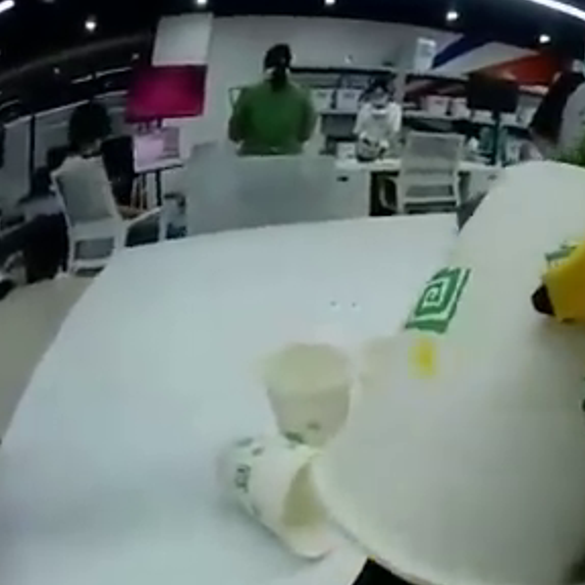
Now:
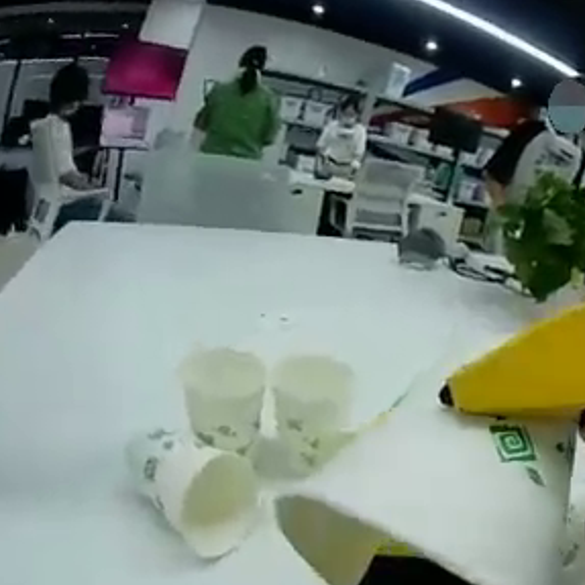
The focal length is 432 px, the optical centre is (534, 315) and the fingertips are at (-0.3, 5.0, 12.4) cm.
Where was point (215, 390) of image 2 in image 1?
[299, 386]
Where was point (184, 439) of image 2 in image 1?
[273, 442]
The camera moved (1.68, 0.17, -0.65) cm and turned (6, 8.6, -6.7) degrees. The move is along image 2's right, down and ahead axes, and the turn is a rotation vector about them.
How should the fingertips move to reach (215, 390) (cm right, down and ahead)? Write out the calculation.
Match in image 1: (299, 386)
Lens distortion: too large to triangulate
Depth by eye ≈ 24.1 cm
Right of the camera ≈ -22.6 cm
Down from the camera ≈ 5.3 cm
Offset = (right, down, depth) - fingertips = (-22.6, 5.3, 24.1) - (-0.3, 5.0, 12.4) = (-22.3, 0.3, 11.7) cm
Between the fingers? no
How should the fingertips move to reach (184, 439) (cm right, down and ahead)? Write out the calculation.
Match in image 1: (273, 442)
Lens distortion: too large to triangulate
Depth by eye ≈ 20.6 cm
Right of the camera ≈ -23.1 cm
Down from the camera ≈ 8.2 cm
Offset = (right, down, depth) - fingertips = (-23.1, 8.2, 20.6) - (-0.3, 5.0, 12.4) = (-22.8, 3.2, 8.2) cm
Between the fingers? no
